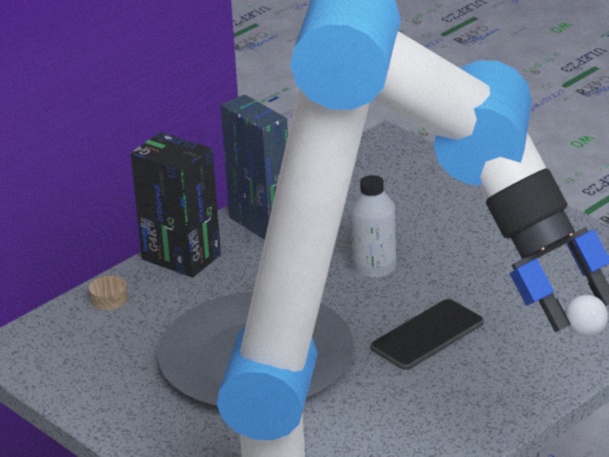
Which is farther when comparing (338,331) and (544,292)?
(338,331)

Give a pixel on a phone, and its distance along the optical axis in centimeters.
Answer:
(426, 333), 251.6 centimeters

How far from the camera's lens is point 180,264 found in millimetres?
2655

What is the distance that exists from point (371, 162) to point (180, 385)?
22.62 inches

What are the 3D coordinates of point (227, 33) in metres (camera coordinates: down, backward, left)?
(-0.303, -3.174, 0.120)

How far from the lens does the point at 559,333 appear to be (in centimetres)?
251.8

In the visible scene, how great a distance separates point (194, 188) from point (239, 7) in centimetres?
231.2

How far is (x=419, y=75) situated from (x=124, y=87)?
3.919 feet

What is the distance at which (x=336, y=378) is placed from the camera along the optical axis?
2437 mm

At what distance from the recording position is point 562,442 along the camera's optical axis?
11.324 ft

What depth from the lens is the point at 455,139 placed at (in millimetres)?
2008

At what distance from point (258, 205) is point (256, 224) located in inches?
1.32

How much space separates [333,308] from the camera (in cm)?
258.5

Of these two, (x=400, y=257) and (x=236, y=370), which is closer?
(x=236, y=370)

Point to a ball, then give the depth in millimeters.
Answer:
[586, 316], 2010 millimeters

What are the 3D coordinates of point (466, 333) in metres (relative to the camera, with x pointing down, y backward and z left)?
(0.130, -2.520, -0.200)

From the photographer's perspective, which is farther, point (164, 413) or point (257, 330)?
point (164, 413)

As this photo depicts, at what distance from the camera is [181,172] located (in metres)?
2.568

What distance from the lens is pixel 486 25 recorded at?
472.7cm
